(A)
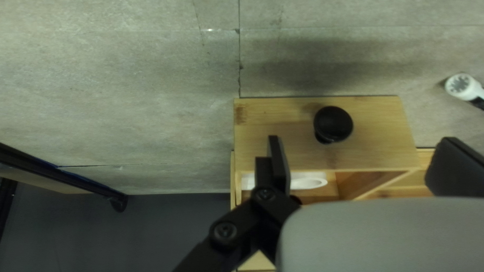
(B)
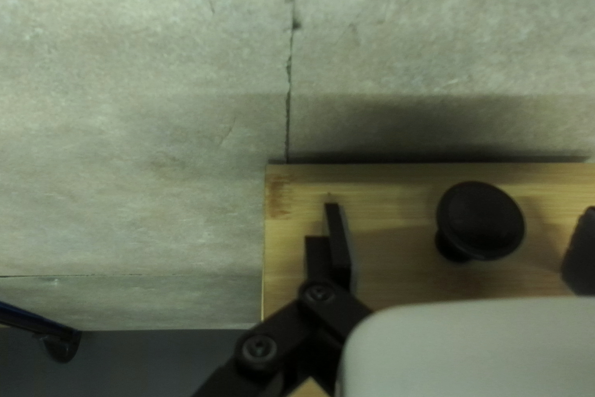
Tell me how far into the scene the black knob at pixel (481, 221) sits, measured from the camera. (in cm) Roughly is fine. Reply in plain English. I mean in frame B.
Close to 15 cm.
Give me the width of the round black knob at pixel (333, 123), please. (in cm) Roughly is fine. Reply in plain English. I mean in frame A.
Around 3 cm, I'd say.
